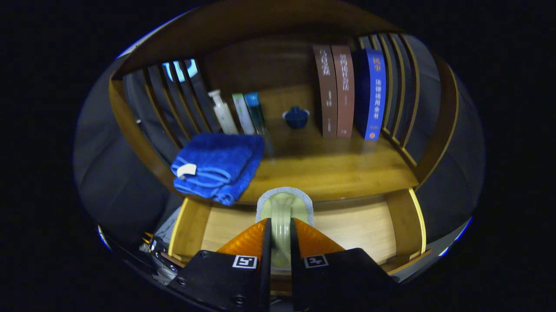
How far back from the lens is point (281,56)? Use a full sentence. Point (281,56) is at a depth of 308 millimeters.
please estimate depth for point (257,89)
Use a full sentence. Looking through the camera, point (257,89) is about 404 millimeters away.
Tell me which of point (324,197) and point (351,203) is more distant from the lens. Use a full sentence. Seen from the camera, of point (324,197) and point (351,203) the further one is point (351,203).
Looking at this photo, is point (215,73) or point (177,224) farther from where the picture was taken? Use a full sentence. Of the two, point (215,73) and point (177,224), the farther is point (215,73).
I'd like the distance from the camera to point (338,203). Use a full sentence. The distance between the camera and point (338,203) comes out to 324 millimeters.
